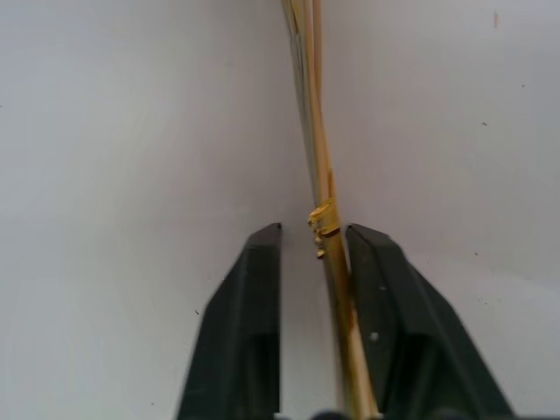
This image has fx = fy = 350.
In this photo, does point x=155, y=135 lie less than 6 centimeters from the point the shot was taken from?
no
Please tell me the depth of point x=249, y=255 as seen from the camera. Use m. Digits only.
0.079
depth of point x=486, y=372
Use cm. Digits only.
6.4
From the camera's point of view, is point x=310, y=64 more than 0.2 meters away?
no
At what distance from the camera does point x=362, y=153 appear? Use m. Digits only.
0.103
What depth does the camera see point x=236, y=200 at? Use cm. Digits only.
10.7
